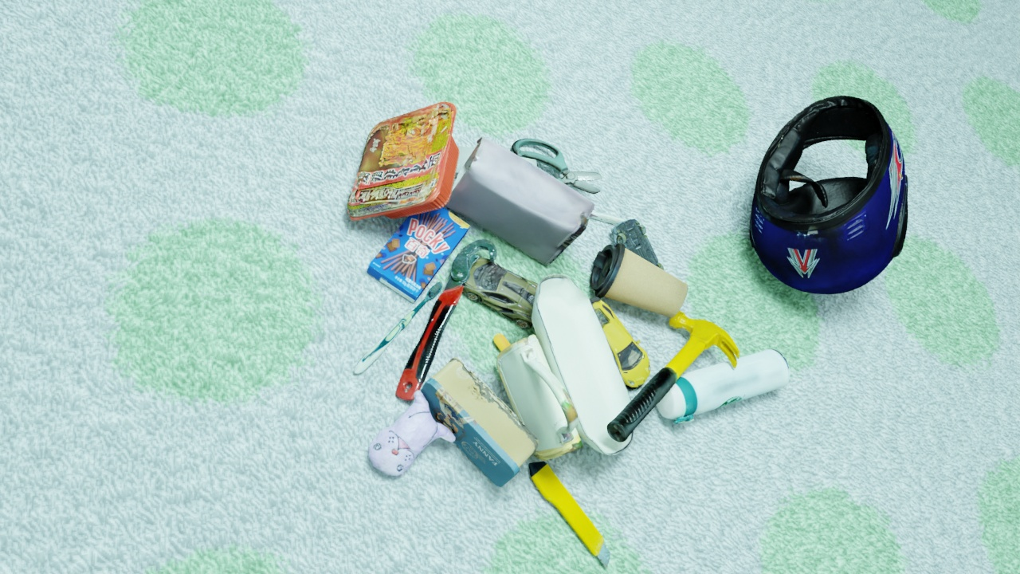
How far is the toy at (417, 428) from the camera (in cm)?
95.8
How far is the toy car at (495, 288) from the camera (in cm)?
110.4
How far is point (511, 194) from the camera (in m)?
1.06
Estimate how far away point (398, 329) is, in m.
1.03
